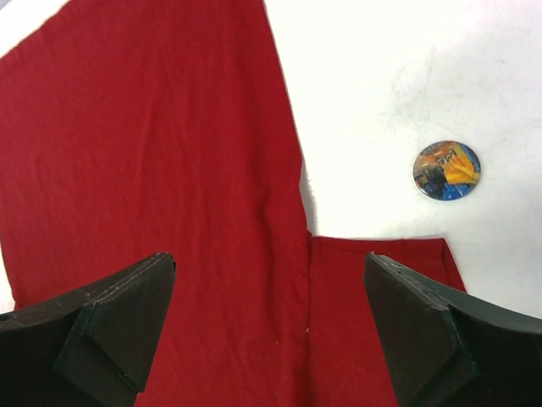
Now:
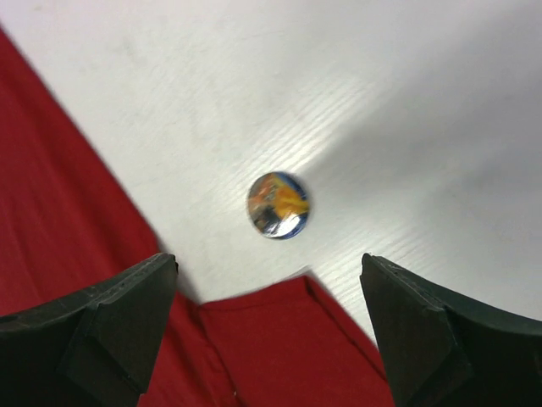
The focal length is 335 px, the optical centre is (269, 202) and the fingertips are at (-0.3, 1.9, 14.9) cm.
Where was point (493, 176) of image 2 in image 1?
out of view
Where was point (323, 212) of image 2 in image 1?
[489, 188]
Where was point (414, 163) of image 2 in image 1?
out of view
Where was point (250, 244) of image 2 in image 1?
[399, 196]
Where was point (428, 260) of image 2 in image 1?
out of view
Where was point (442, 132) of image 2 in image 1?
out of view
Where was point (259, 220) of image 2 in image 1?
[422, 177]
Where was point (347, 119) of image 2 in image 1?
out of view
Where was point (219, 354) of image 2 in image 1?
[310, 288]
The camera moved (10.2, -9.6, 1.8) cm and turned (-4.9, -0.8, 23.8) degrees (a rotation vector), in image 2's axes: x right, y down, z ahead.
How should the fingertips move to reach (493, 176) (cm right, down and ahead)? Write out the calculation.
Same point in image 1: out of view, so can't triangulate
Estimated depth ≈ 17.0 cm
Right of the camera = (x − centre x) × depth ÷ focal length = (493 − 269) × 17.0 ÷ 335 = 11.4 cm
Down from the camera = (y − centre y) × depth ÷ focal length = (176 − 202) × 17.0 ÷ 335 = -1.3 cm
From the fingertips = (right, down, depth) − fingertips = (11.4, -1.3, 17.0) − (-0.3, 1.9, 14.9) = (11.7, -3.2, 2.1) cm
Between the fingers? no
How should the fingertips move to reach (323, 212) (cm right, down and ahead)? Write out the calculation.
Same point in image 1: (489, 188)
Lens distortion: small
With the camera's turn undone = (489, 188) rotated by (4.9, 0.8, -23.8) degrees = (469, 68)
Disparity in x = 469 − 323 = 146 px
Pixels from centre = 469 − 269 = 200 px
Depth = (focal length × move right − pixels from centre × move ahead) ÷ disparity = (335 × 10.2 − 200 × 1.8) ÷ 146 = (3417 − 360) ÷ 146 = 3057 ÷ 146 = 20.9 cm
Right of the camera = (x − centre x) × depth ÷ focal length = (323 − 269) × 20.9 ÷ 335 = 3.4 cm
Down from the camera = (y − centre y) × depth ÷ focal length = (212 − 202) × 20.9 ÷ 335 = 0.6 cm
From the fingertips = (right, down, depth) − fingertips = (3.4, 0.6, 20.9) − (-0.3, 1.9, 14.9) = (3.7, -1.3, 6.0) cm
Between the fingers? no
